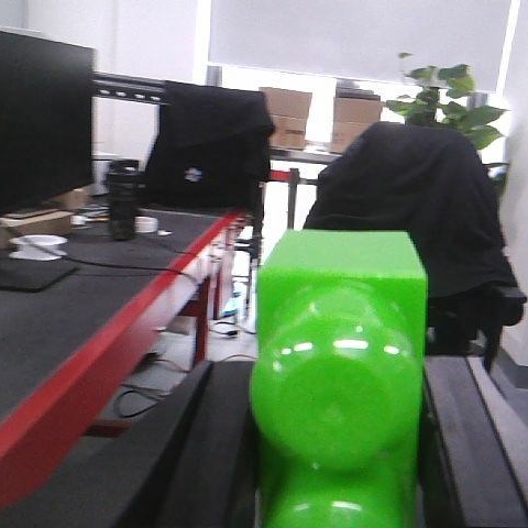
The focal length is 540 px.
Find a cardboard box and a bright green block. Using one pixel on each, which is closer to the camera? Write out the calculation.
Cardboard box: at (54, 222), depth ≈ 136.1 cm
Bright green block: at (338, 374), depth ≈ 8.2 cm
Comparison: 8.2 < 136.1
Closer: bright green block
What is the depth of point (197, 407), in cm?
9.6
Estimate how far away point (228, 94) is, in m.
1.757
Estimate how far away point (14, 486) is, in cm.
57.2
